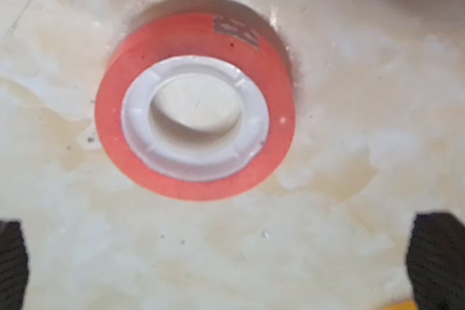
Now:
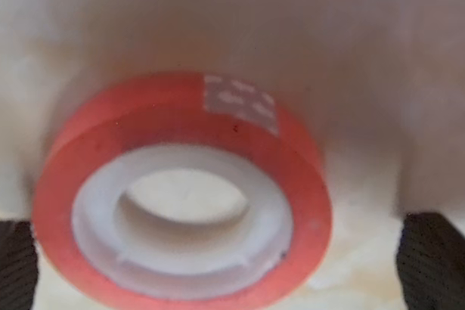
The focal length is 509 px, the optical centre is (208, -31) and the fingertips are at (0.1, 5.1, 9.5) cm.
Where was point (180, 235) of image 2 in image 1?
[192, 135]
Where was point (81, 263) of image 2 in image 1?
[124, 147]
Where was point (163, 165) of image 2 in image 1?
[184, 72]
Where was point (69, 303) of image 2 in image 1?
[107, 194]
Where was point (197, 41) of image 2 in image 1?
out of view
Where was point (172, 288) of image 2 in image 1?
[184, 172]
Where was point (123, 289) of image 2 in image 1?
[151, 170]
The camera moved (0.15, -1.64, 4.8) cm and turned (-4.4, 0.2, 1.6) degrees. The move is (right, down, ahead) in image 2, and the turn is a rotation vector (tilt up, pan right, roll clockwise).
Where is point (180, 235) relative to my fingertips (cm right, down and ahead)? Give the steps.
Match in image 1: (192, 135)
Lens distortion: small
With the camera's turn undone = (192, 135) rotated by (4.4, -0.2, -1.6) degrees = (195, 93)
Shift in y = 93 - 235 = -142 px
Pixels from centre = 93 - (-31) = 124 px
Depth = (focal length × move down - pixels from centre × move ahead) / shift = (509 × (-1.64) - 124 × 4.8) / (-142) = (-834.76 - 595.2) / (-142) = -1429.96 / (-142) = 10.1 cm
Right of the camera ≈ -0.6 cm
Down from the camera ≈ 4.9 cm
From the fingertips = (right, down, depth) - fingertips = (-0.6, 4.9, 10.1) - (0.1, 5.1, 9.5) = (-0.7, -0.2, 0.6) cm
Between the fingers? maybe
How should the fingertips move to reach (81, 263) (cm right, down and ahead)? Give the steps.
Match in image 1: (124, 147)
Lens distortion: small
With the camera's turn undone = (124, 147) rotated by (4.4, -0.2, -1.6) degrees = (129, 107)
Shift in y = 107 - 263 = -156 px
Pixels from centre = 107 - (-31) = 138 px
Depth = (focal length × move down - pixels from centre × move ahead) / shift = (509 × (-1.64) - 138 × 4.8) / (-156) = (-834.76 - 662.4) / (-156) = -1497.16 / (-156) = 9.6 cm
Right of the camera ≈ -2.4 cm
Down from the camera ≈ 5.2 cm
From the fingertips = (right, down, depth) - fingertips = (-2.4, 5.2, 9.6) - (0.1, 5.1, 9.5) = (-2.5, 0.1, 0.1) cm
Between the fingers? maybe
